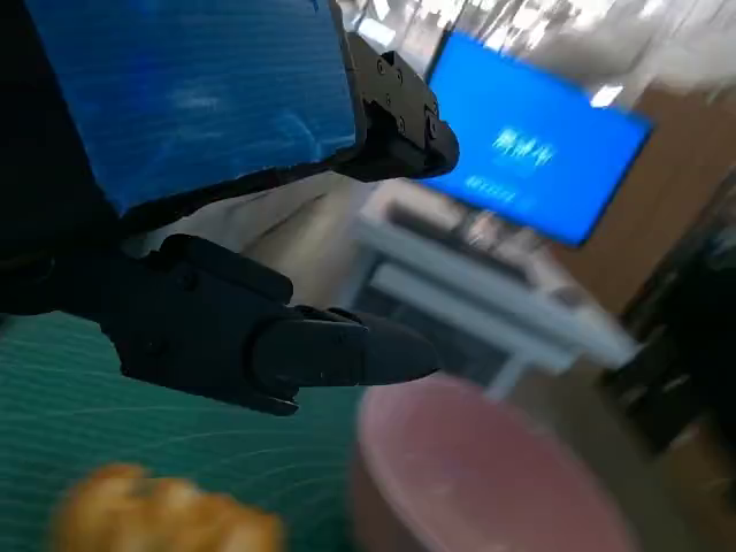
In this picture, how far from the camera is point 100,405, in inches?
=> approximately 12.1 in
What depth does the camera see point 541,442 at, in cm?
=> approximately 36.7 cm
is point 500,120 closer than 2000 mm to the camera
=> yes
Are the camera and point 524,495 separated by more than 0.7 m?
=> no
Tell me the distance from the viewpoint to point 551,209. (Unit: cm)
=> approximately 115.6 cm
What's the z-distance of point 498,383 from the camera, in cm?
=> approximately 140.1 cm
